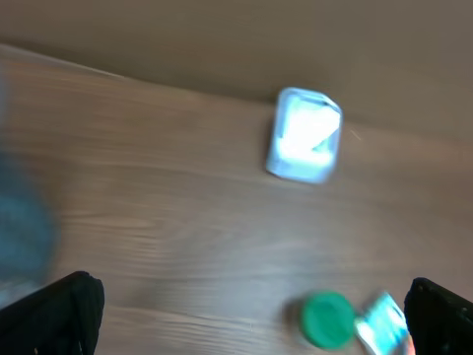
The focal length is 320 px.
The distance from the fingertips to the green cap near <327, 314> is 32.8 centimetres.
